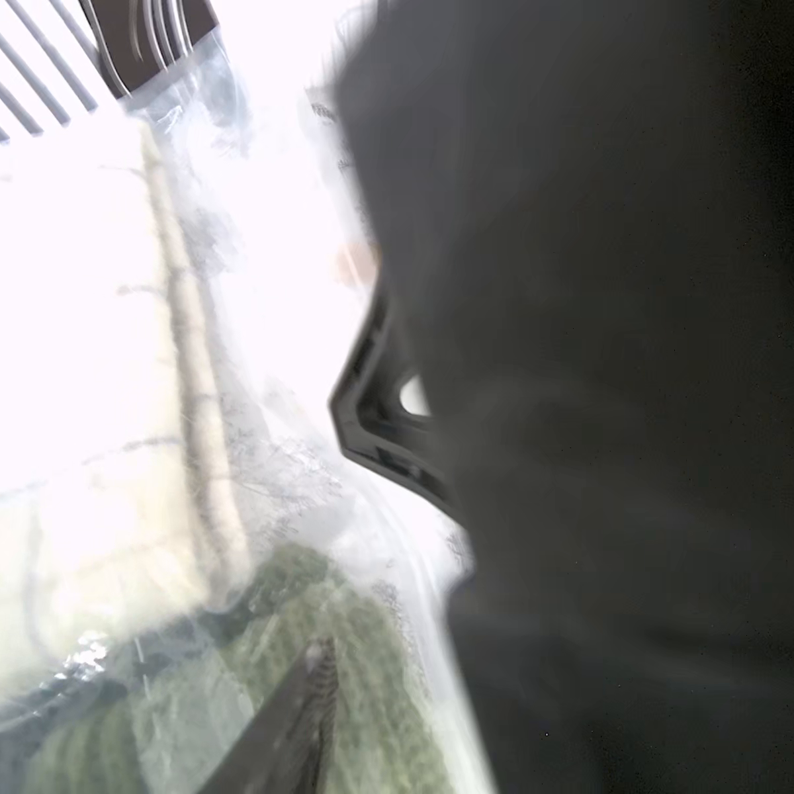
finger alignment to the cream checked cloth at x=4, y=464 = 13.6cm left; 0.4cm up
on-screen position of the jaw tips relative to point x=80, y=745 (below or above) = above
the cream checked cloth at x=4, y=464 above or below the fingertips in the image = above
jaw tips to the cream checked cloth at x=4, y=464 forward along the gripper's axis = 5.9cm
